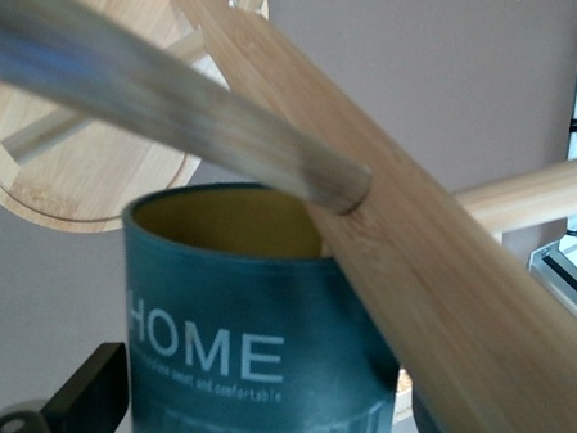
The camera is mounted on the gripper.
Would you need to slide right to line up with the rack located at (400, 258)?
Yep
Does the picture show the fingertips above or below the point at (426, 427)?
Above
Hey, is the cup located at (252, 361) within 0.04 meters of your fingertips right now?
Nope
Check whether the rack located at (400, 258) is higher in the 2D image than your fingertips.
Yep
